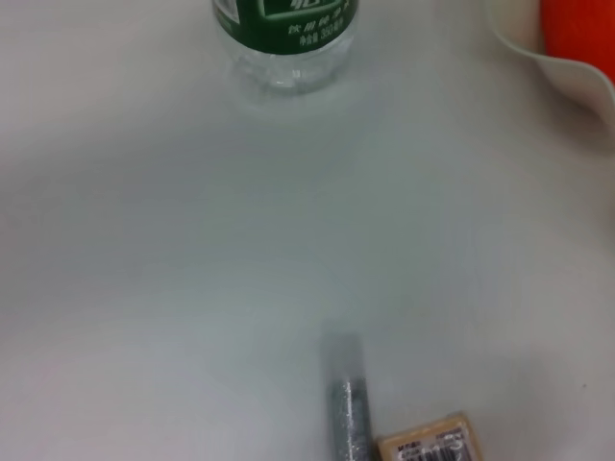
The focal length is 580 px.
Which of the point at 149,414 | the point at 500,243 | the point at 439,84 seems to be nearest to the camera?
the point at 149,414

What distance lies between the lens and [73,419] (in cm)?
20.6

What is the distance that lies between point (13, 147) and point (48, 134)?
15mm

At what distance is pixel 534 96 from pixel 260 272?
140mm

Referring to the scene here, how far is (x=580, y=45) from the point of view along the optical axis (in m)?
0.220

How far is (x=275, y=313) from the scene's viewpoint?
21.9 cm

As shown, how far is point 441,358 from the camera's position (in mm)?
214

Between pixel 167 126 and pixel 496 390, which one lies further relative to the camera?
pixel 167 126

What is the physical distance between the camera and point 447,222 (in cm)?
23.2

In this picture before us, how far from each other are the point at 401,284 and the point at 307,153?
0.221ft

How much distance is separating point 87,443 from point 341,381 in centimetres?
9.0

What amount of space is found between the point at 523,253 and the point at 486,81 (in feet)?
0.260

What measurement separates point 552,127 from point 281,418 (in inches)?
6.40

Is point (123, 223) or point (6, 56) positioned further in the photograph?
point (6, 56)

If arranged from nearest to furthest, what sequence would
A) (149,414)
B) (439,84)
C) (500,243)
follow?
1. (149,414)
2. (500,243)
3. (439,84)

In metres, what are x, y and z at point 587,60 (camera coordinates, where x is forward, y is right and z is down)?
(0.220, 0.102, -0.064)

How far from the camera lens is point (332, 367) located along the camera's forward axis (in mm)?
212

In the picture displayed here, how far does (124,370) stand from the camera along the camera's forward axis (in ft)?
0.694

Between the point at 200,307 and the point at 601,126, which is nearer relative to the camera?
the point at 200,307

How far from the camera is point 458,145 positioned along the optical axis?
245mm

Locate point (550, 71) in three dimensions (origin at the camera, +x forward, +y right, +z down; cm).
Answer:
(21.6, 8.7, -5.9)

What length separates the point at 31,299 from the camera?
22.0cm

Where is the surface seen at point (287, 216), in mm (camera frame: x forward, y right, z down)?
(233, -10, -6)
